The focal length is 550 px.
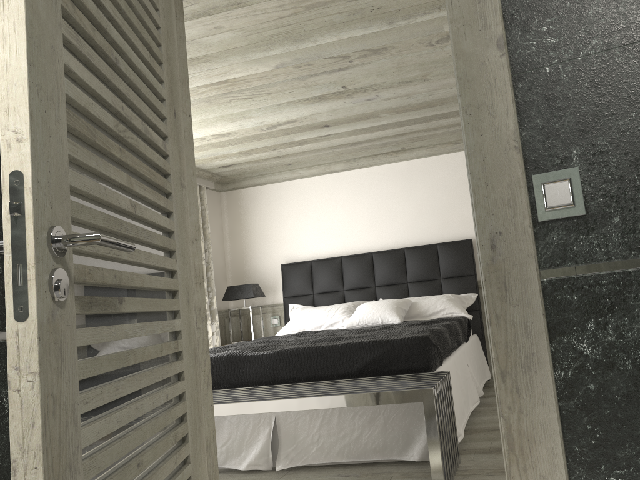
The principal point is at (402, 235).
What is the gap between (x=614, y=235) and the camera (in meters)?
1.40

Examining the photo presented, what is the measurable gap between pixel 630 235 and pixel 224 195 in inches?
258

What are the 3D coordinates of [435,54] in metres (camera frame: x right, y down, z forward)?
(0.25, -1.34, 4.03)

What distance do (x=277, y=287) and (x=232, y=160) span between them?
5.63 feet

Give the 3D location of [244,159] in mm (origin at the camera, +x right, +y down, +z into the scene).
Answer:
(-1789, -865, 6193)

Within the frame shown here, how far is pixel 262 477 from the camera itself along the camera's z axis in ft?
11.6

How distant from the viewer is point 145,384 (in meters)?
1.42

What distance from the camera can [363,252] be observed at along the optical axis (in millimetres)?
6718

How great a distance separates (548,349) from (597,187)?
0.44 m

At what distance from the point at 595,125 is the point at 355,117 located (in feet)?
13.0

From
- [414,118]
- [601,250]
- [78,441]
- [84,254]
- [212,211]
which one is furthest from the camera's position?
[212,211]

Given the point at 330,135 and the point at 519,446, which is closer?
the point at 519,446

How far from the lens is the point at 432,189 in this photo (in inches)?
259

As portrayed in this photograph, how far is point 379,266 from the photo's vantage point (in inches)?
257

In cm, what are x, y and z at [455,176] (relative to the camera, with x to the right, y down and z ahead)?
(64, -71, 653)

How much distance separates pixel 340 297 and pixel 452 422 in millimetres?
3481

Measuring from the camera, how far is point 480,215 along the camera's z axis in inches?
60.3

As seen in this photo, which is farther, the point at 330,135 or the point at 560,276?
the point at 330,135

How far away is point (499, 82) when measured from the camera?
153 centimetres

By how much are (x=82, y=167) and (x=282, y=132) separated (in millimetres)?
4298

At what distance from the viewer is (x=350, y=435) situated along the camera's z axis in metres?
3.54

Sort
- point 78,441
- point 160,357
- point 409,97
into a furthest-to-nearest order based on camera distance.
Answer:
point 409,97, point 160,357, point 78,441
